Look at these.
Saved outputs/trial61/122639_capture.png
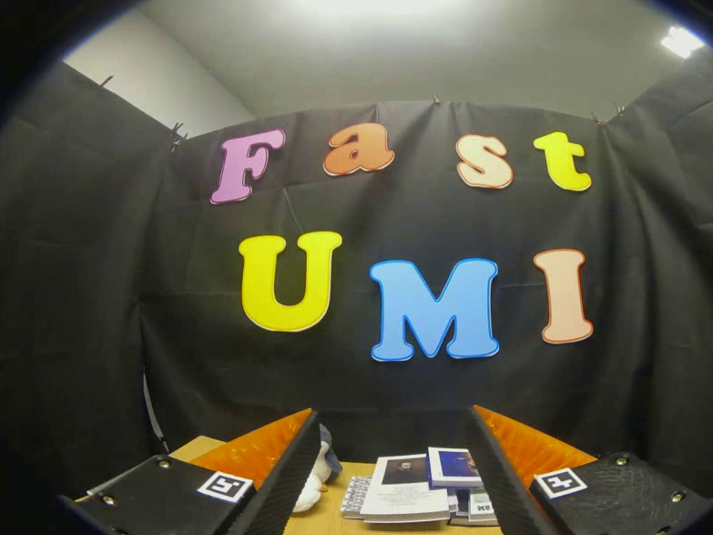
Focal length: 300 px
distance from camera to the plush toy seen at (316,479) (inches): 19
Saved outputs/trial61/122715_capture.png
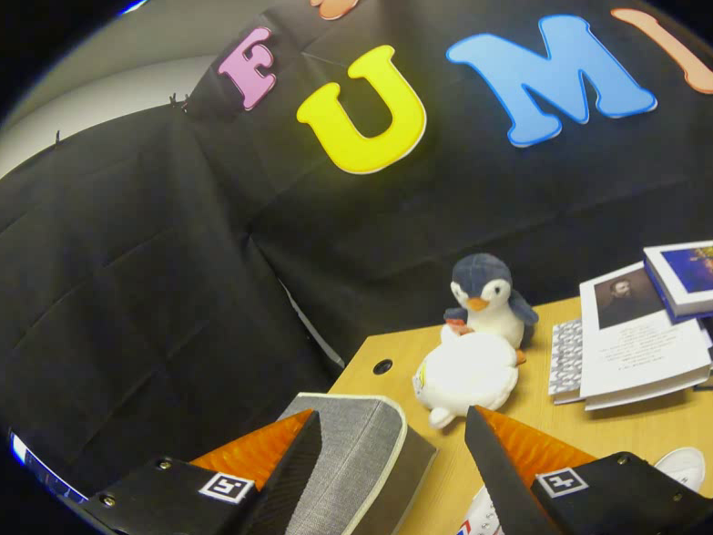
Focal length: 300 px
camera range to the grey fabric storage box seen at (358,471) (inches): 11
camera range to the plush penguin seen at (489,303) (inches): 17
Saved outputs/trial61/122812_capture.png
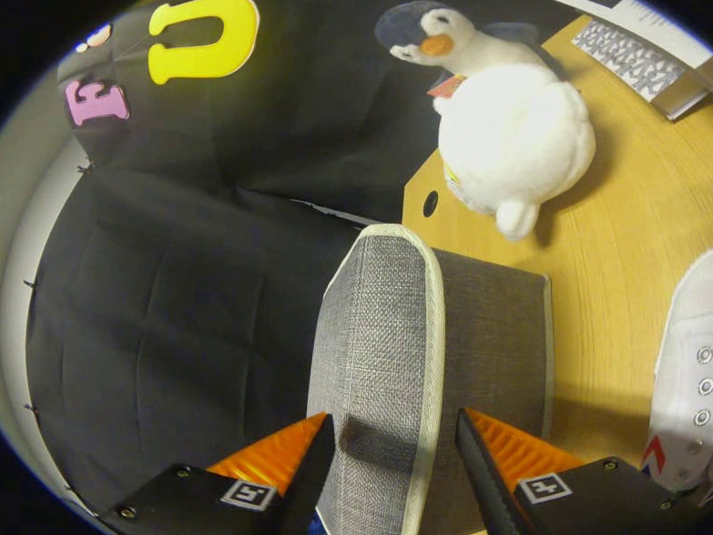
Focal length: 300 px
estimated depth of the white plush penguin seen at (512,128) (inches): 8
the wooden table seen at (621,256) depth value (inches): 7
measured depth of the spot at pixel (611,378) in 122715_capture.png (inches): 10
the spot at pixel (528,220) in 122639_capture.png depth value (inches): 30
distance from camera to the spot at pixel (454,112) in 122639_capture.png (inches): 36
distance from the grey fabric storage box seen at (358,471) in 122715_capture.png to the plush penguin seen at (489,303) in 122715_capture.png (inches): 14
